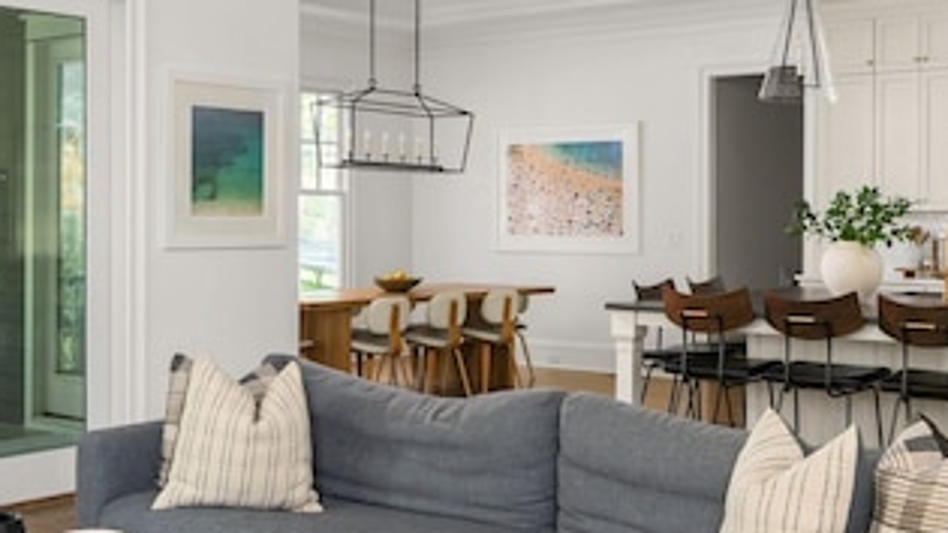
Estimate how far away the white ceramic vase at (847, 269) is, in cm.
598.0
